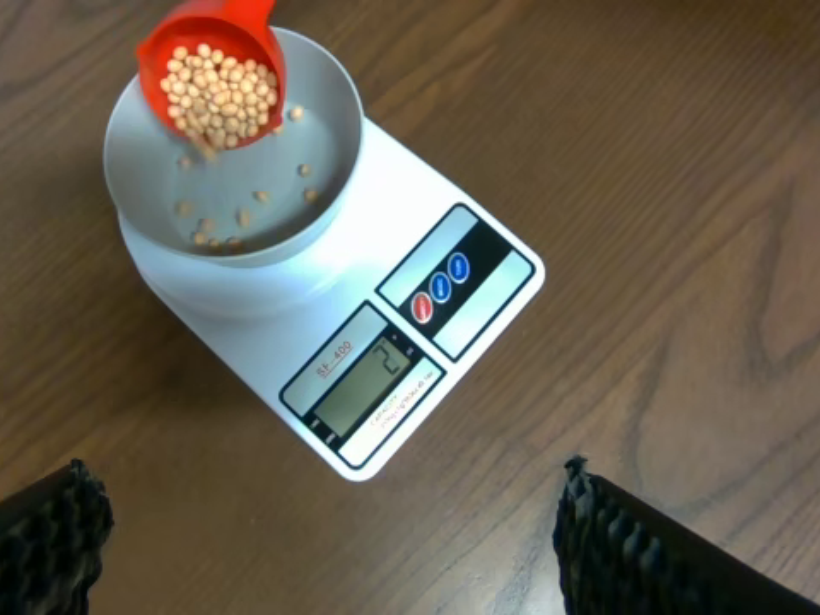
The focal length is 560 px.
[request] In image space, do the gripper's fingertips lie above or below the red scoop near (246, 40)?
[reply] The gripper's fingertips appear below the red scoop near (246, 40) in the image.
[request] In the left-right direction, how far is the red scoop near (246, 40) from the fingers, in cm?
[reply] Maybe 3.6 cm left.
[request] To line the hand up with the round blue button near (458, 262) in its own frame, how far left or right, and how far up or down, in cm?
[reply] The gripper should go 6.4 cm right and 3.5 cm down.
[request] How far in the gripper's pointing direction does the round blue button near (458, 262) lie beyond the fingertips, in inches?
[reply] 7.9 in ahead.
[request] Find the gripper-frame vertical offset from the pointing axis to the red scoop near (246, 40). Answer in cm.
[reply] The up/down move of the end effector in its own frame that lines it up with the red scoop near (246, 40) is 7.1 cm up.
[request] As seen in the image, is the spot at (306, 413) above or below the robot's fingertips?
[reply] The spot at (306, 413) appears above the robot's fingertips in the image.
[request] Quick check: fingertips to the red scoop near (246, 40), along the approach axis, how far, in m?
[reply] 0.180 m.
